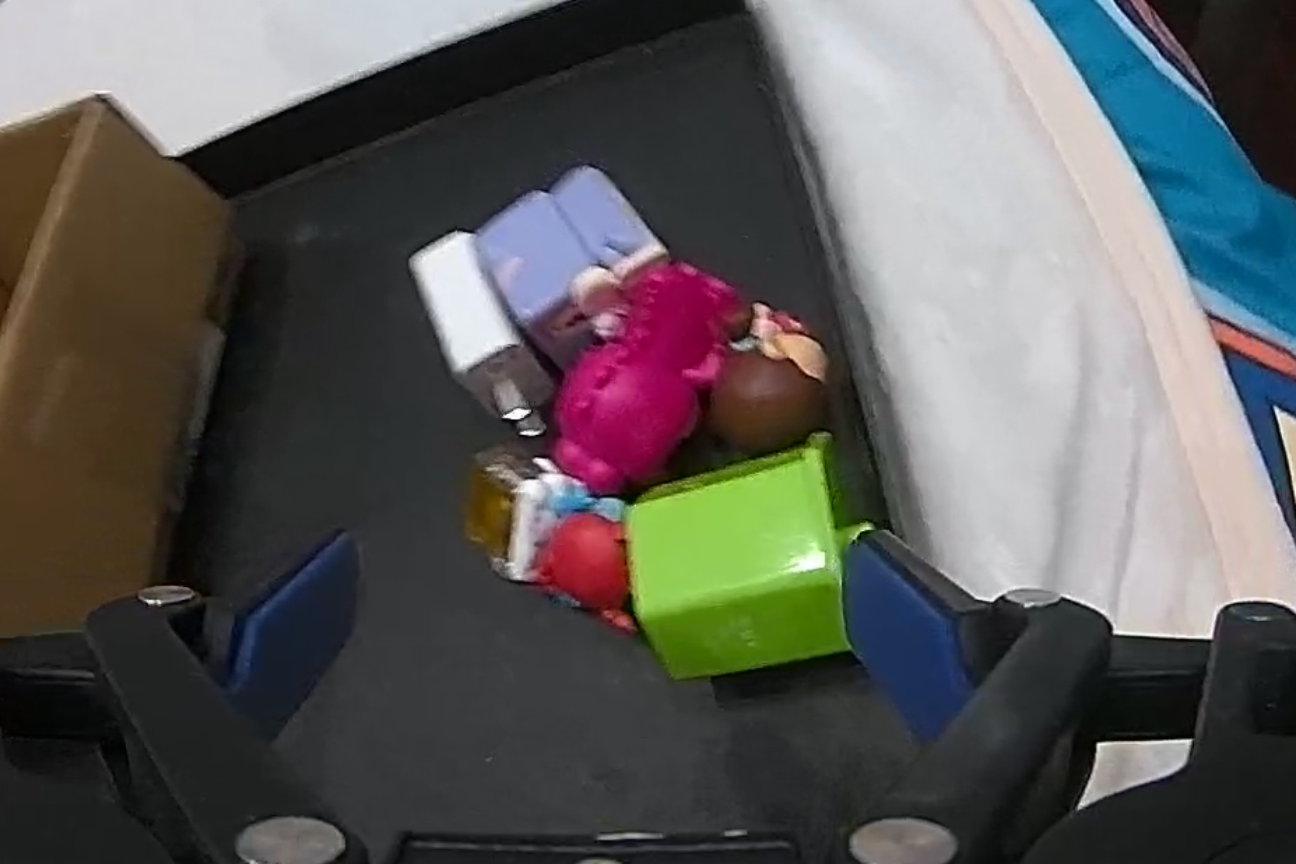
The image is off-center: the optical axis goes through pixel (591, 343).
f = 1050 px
### x, y, z in meters of the magenta plastic toy relative to the camera (x right, y up, z backward)?
[0.011, -0.018, -0.276]

### Determine the vector, in meters, from the camera's origin to the white charger plug, with components along x right, y up, z backward.
[-0.037, -0.004, -0.302]

